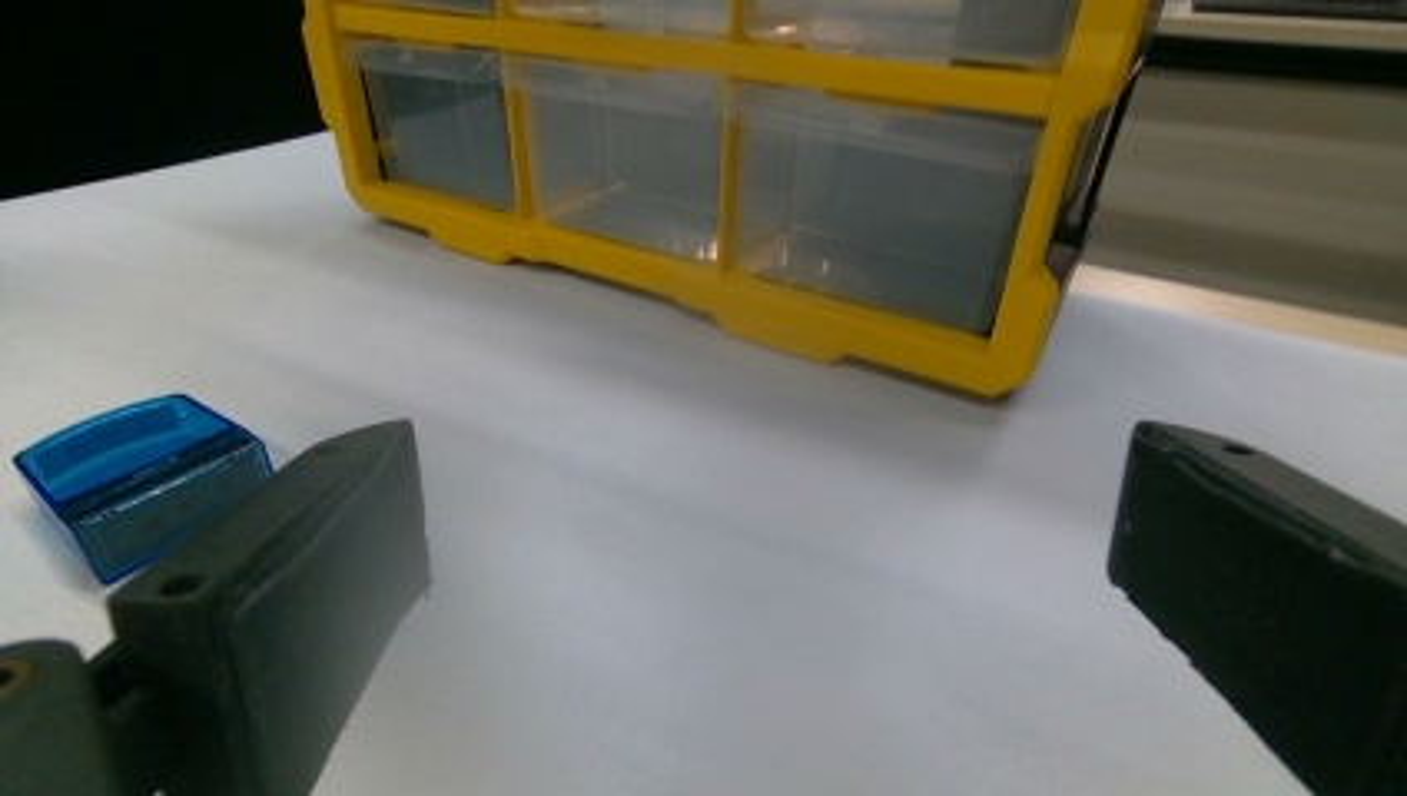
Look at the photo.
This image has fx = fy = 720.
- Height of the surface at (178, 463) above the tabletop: 0.022 m.
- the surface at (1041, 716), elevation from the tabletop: 0.000 m.
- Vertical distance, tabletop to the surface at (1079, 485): 0.000 m.
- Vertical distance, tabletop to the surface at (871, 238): 0.053 m.
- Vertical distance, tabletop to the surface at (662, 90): 0.100 m.
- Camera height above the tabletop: 0.156 m.
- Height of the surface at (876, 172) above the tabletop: 0.080 m.
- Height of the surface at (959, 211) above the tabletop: 0.071 m.
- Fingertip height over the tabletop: 0.090 m.
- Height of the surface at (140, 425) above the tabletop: 0.017 m.
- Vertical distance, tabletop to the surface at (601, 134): 0.075 m.
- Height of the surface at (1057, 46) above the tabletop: 0.129 m.
